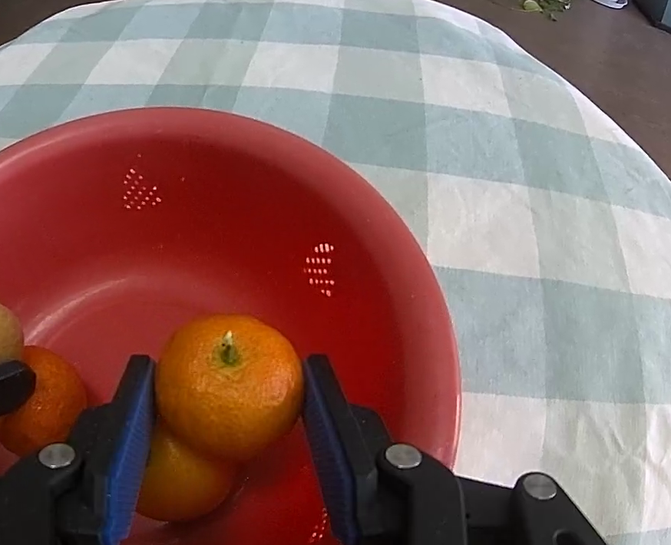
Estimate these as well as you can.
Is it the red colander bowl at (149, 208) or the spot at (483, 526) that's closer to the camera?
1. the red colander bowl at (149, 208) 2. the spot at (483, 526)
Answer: 2
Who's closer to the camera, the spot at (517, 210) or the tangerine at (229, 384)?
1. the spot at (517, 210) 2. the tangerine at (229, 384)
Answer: 2
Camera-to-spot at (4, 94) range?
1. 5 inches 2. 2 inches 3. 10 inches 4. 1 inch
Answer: 3
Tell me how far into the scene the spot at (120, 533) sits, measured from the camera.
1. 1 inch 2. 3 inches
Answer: 2
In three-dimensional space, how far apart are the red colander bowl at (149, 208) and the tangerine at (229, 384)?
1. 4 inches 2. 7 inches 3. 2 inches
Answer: 1
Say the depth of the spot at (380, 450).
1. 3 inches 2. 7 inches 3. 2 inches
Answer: 1
